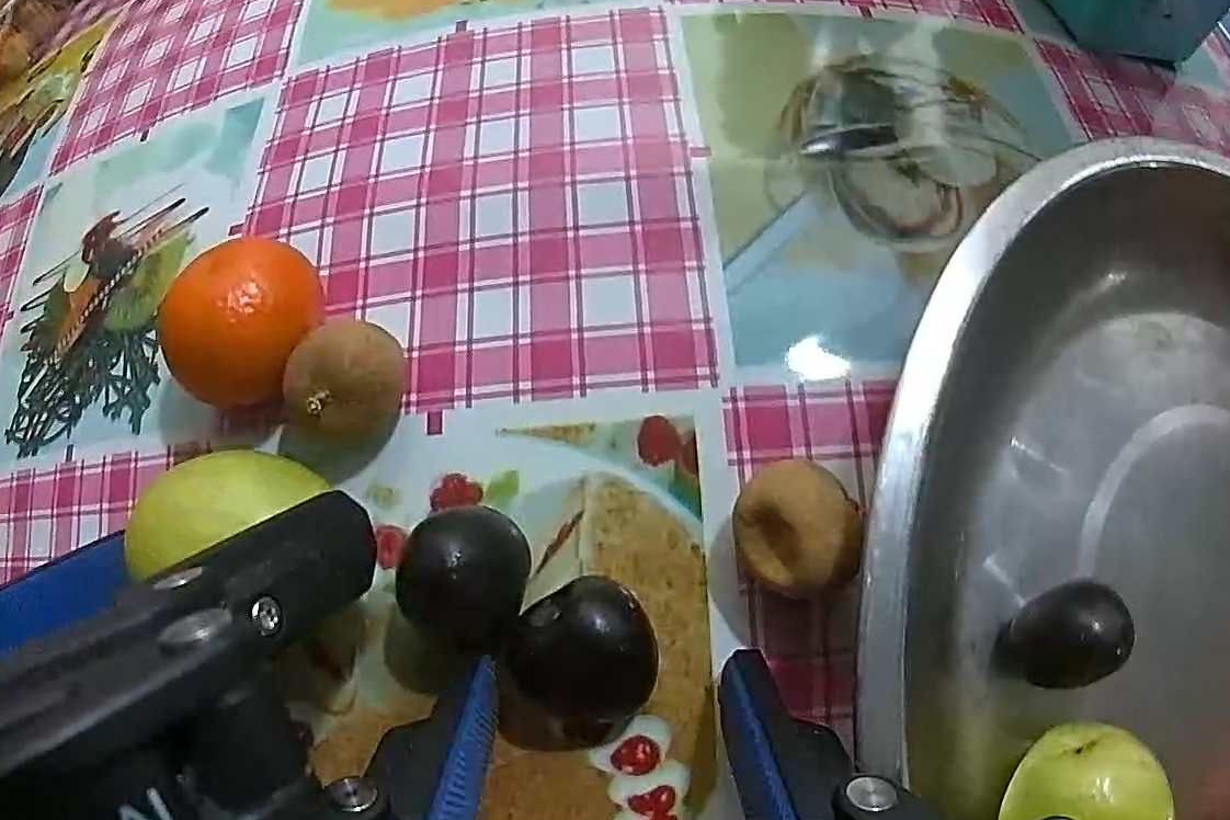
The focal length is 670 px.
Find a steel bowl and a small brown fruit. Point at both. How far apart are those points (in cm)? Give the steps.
Steel bowl: pixel (1156, 393), depth ~ 12.5 cm
Small brown fruit: pixel (797, 521), depth ~ 10.7 cm
Gap across the image ~ 11.1 cm
Depth gap = 12.5 - 10.7 = 1.8 cm
Total distance = sqrt(gap across the image**2 + depth gap**2) = sqrt(11.1**2 + 1.8**2) = 11.2 cm
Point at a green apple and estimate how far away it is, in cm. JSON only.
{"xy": [1095, 774], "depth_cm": 8.7}
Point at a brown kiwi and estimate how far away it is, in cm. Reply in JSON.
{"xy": [345, 368], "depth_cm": 12.1}
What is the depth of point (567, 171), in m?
0.15
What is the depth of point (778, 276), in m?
0.14
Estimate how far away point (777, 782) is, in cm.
8.2
